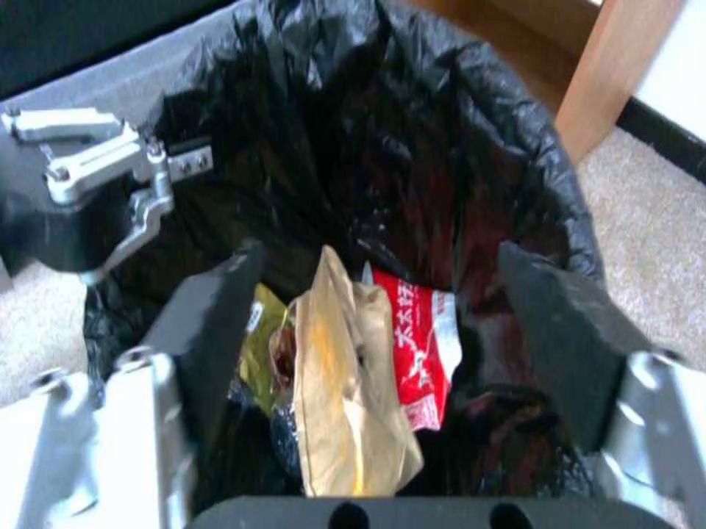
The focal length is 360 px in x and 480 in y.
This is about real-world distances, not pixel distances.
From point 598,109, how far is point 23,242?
28.83 inches

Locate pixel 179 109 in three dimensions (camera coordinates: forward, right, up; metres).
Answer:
(0.210, -0.104, 0.070)

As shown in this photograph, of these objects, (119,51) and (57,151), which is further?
(119,51)

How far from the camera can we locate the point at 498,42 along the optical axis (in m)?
0.77

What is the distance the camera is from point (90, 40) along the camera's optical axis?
1.660 ft

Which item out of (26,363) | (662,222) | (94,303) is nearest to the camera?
(94,303)

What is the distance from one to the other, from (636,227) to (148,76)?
0.83 meters

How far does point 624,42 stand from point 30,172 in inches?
26.15

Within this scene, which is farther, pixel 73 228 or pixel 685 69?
pixel 685 69

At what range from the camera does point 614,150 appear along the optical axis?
0.71 meters

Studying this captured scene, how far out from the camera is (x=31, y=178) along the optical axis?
148mm

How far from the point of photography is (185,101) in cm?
21.1

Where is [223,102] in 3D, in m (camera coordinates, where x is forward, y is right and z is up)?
(0.231, -0.086, 0.080)

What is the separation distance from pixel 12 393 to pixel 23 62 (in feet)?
1.10

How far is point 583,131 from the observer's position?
23.74 inches

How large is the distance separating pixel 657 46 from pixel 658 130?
0.419 feet

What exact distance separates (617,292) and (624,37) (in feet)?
0.93

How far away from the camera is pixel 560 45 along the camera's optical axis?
76.6cm

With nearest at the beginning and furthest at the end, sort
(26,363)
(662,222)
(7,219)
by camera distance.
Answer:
(7,219) < (26,363) < (662,222)

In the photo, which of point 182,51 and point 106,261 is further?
point 182,51

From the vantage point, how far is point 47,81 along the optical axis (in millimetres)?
499

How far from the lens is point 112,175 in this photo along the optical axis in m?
0.16

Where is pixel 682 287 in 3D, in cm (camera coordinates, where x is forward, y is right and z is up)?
(56.5, 52.2, -2.6)
